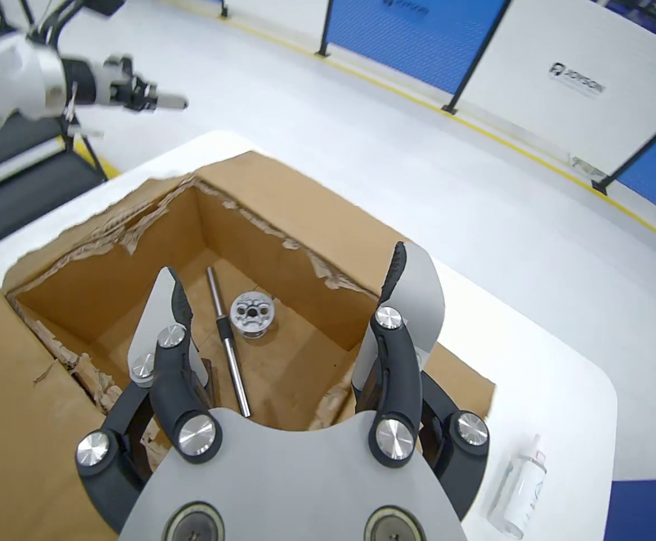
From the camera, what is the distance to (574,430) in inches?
17.12

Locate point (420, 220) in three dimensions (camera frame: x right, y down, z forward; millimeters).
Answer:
(518, -288, 1604)

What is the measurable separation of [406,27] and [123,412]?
308.4cm

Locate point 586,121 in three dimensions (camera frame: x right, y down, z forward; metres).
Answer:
(2.031, -1.152, 2.014)

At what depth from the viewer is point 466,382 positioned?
27.4 centimetres

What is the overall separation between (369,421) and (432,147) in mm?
2346

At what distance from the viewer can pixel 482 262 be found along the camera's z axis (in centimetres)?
153.3

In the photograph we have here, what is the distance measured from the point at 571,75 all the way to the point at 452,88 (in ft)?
2.861

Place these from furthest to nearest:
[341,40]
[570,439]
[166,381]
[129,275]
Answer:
[341,40]
[570,439]
[129,275]
[166,381]

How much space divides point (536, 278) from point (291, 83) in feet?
7.570

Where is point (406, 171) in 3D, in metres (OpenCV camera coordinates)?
(0.509, -0.668, 1.833)

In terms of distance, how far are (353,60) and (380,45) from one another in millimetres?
352

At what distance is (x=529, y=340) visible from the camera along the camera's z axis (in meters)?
0.506

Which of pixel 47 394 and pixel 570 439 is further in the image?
pixel 570 439

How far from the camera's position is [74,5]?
0.804 ft

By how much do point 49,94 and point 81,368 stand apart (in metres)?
0.296

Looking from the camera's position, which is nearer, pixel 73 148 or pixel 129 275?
pixel 129 275

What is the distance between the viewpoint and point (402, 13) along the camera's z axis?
6.926 ft

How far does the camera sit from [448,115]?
242.6 cm

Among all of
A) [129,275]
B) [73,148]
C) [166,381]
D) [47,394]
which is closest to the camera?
[166,381]

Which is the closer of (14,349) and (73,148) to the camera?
(14,349)

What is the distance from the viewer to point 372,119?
2121 millimetres

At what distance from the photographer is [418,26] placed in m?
2.126
